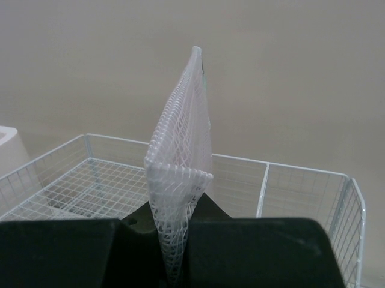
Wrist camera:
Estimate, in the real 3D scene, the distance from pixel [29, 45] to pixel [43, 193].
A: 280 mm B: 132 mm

A

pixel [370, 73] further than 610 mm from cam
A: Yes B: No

B

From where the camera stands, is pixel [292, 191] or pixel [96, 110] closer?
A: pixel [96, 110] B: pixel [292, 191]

B

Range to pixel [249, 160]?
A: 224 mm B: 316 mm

B

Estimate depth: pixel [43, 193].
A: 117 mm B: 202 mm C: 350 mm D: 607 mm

C

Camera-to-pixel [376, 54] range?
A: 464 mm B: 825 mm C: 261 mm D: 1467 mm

C

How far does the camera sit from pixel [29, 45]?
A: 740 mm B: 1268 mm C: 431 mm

C

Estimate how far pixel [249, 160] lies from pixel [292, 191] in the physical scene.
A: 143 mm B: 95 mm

B

